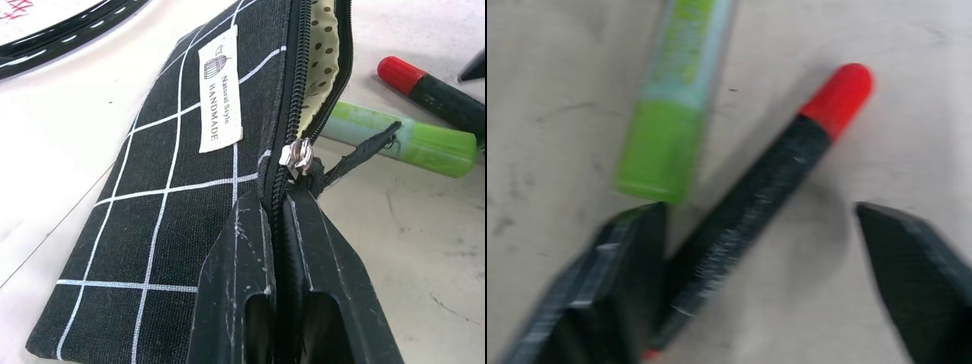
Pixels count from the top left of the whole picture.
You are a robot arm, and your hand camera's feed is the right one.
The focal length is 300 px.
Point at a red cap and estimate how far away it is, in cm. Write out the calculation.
Position in the image: (842, 99)
Edge pixels: (825, 84), (857, 110)
Apparent size = √((857 − 825)² + (110 − 84)²) = 41 px
Physical size ≈ 1.5 cm
Distance = focal length × physical size ÷ apparent size = 300 × 1.5 ÷ 41 = 11.0 cm
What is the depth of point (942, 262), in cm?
6.3
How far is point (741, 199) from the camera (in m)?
0.094
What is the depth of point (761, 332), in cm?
9.3
